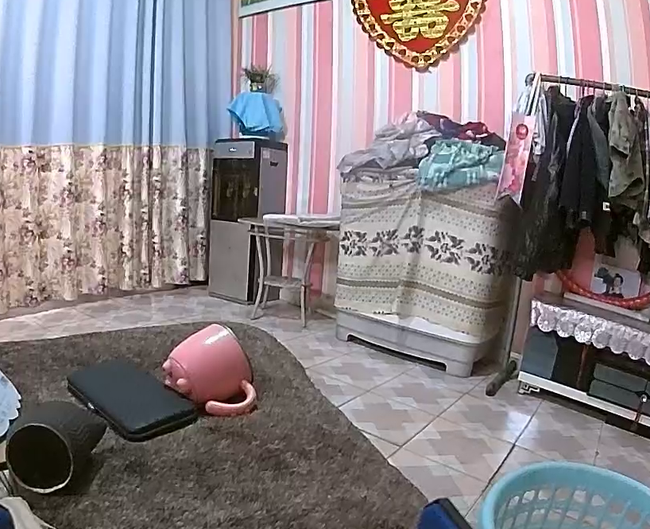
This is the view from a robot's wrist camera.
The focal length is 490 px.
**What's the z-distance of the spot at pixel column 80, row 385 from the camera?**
The camera is separated from the spot at pixel column 80, row 385 by 46.1 cm.

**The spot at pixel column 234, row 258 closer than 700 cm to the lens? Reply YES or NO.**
YES

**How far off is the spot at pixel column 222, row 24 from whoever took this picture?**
From where the picture was taken, the spot at pixel column 222, row 24 is about 319.7 cm away.

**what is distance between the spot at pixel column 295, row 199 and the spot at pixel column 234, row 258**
Straight-line distance, the spot at pixel column 295, row 199 to the spot at pixel column 234, row 258: 54.7 cm.

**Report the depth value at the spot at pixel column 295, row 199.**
From the lens, the spot at pixel column 295, row 199 is about 315.9 cm away.

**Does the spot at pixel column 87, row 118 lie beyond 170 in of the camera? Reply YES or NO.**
NO

